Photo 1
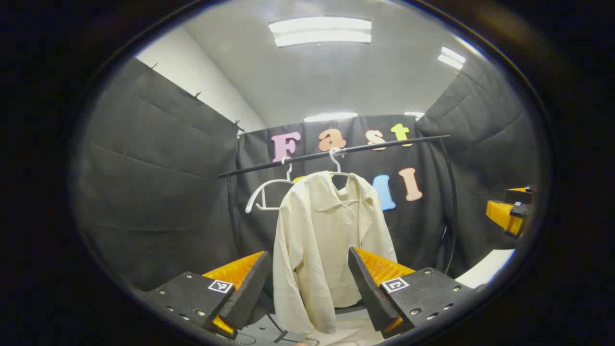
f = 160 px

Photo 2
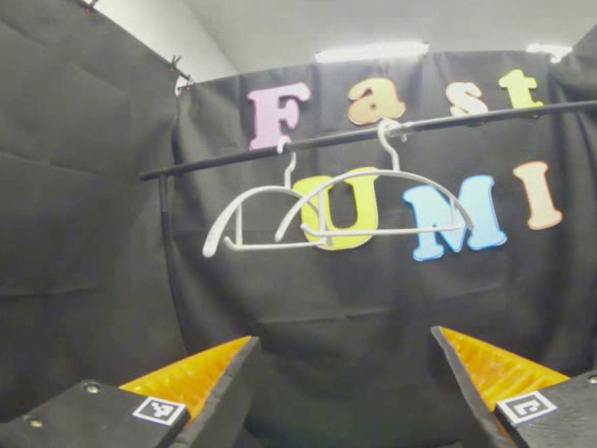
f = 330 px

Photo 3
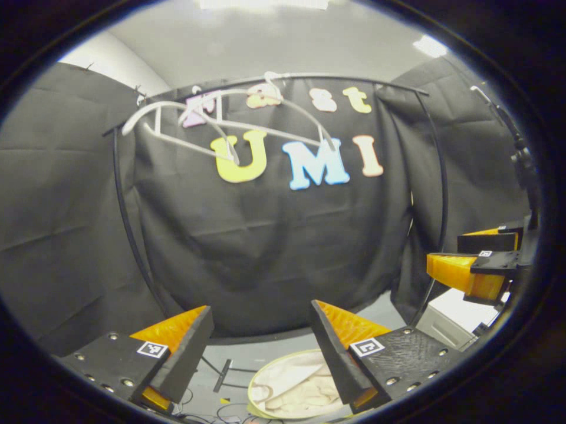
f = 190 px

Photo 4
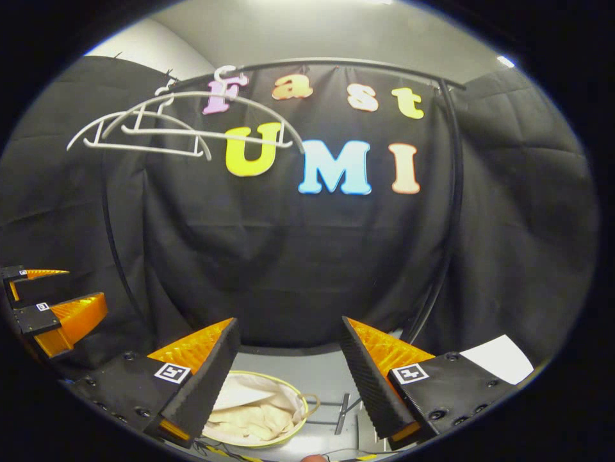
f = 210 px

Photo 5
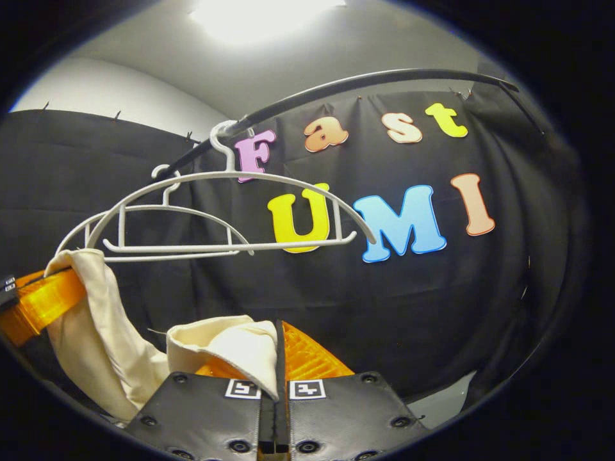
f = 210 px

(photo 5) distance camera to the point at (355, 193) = 0.83m
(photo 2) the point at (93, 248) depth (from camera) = 0.83m
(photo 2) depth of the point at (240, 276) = 1.08m
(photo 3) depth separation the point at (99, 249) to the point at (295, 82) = 0.39m
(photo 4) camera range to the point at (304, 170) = 0.88m
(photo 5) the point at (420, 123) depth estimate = 0.77m
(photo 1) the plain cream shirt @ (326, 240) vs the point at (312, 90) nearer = the plain cream shirt @ (326, 240)
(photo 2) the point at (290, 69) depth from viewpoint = 1.22m
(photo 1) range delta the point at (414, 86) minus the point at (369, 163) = 0.56m
